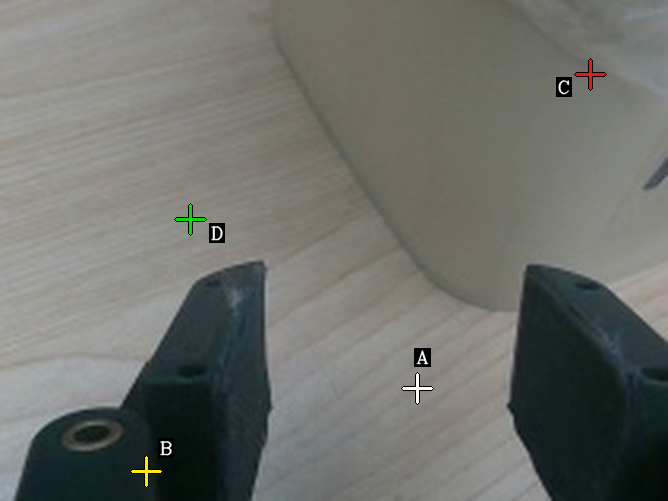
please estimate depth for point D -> 18.5 cm
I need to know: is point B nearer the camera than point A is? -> yes
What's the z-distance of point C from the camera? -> 10.7 cm
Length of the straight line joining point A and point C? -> 8.0 cm
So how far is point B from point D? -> 12.5 cm
